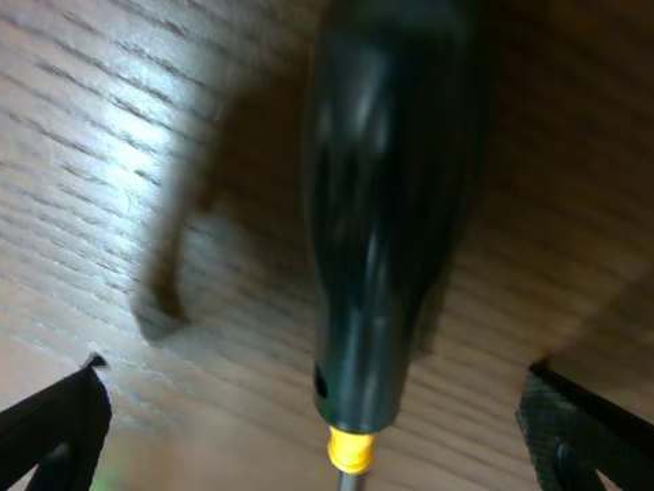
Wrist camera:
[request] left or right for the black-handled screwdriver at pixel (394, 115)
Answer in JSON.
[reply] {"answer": "right"}
